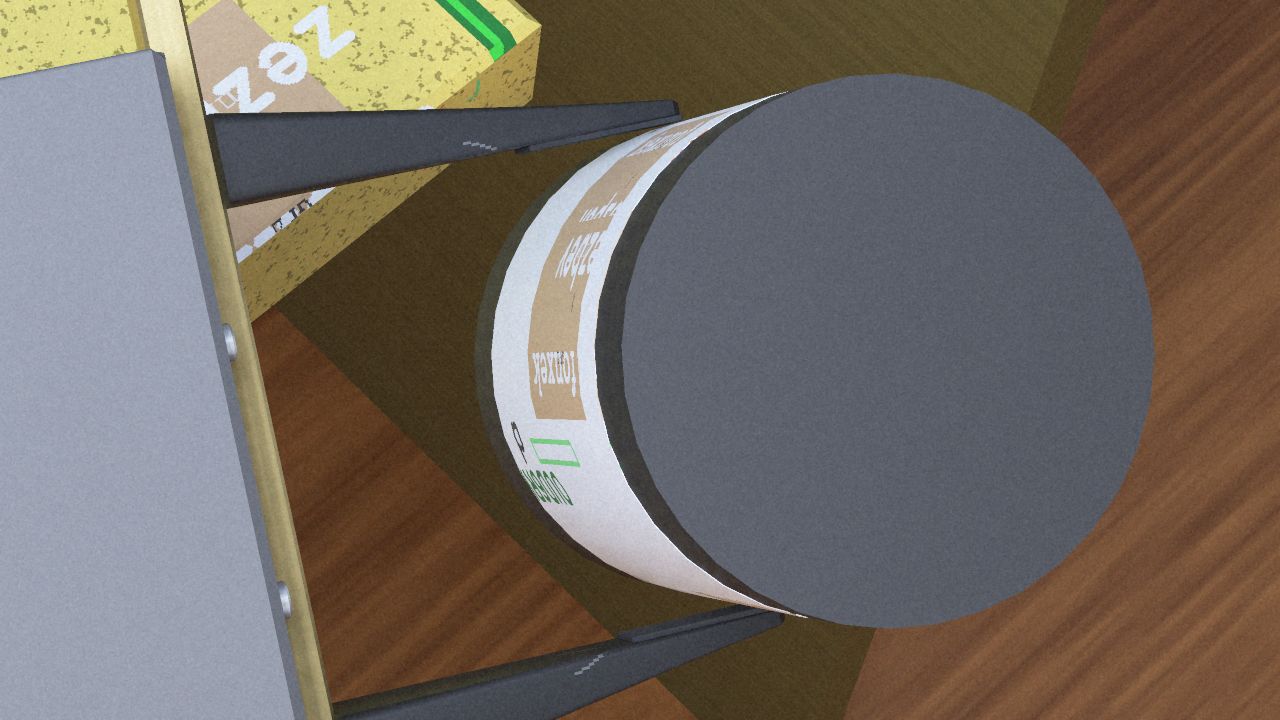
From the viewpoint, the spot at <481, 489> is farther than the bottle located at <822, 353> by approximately 95 cm.
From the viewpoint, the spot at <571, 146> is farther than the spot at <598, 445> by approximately 69 cm.
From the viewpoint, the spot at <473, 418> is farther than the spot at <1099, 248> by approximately 90 cm.
